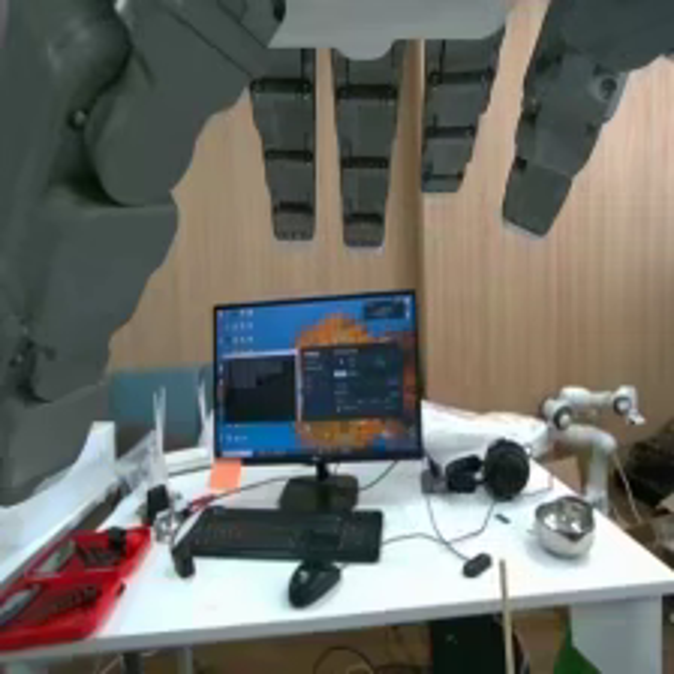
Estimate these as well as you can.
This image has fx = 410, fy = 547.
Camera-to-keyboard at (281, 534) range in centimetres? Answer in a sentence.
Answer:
The camera's distance to the keyboard at (281, 534) comes out to 91.3cm.
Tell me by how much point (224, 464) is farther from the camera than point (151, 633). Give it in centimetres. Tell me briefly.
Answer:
The range offset of point (224, 464) beyond point (151, 633) is 39.9cm.
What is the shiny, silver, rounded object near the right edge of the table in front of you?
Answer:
It is a metal bowl.
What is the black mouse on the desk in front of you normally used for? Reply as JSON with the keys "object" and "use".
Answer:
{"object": "mouse", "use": "moving the pointer and clicking on things on a computer screen"}
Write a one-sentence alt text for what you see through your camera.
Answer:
A robot hand's dark grey fingers hang above a white desk holding a computer setup, an open red tool case and other items, with a wood-panelled wall behind.
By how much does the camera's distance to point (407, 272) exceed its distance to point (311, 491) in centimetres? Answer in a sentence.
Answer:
From the viewpoint, point (407, 272) is farther than point (311, 491) by approximately 172.1cm.
